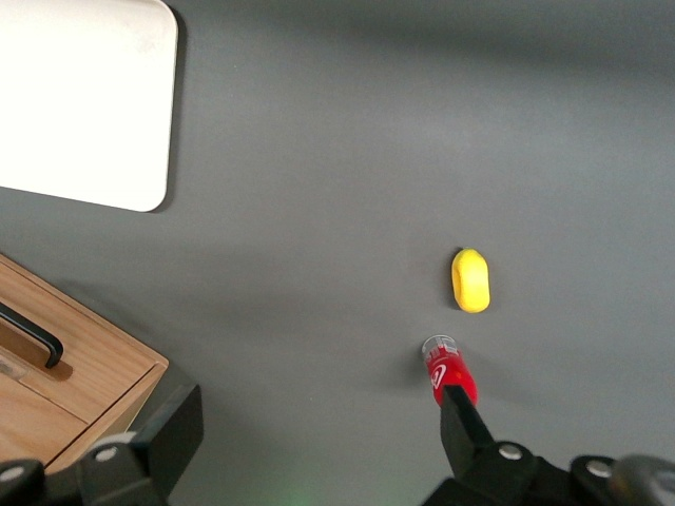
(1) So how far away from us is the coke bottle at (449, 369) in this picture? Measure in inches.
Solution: 19.9 in.
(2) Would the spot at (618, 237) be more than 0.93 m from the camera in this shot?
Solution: No.
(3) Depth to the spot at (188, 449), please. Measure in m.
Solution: 0.127 m.
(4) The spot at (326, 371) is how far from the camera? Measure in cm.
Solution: 60.9 cm.
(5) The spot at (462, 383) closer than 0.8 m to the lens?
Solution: Yes.
